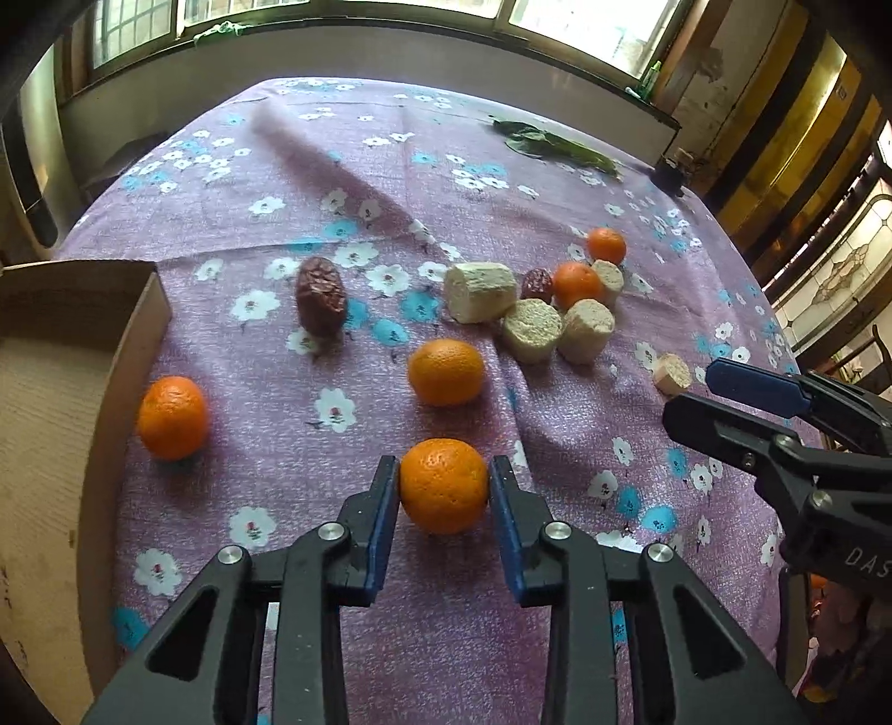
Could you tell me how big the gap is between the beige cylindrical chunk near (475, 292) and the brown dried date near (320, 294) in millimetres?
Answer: 53
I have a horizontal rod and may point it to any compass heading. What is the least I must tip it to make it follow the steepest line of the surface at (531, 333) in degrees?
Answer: 11
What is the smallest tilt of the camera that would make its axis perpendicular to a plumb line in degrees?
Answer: 56
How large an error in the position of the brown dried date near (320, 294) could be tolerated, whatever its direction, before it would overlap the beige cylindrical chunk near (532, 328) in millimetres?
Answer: 78
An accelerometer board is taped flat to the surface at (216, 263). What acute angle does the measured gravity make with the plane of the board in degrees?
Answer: 90
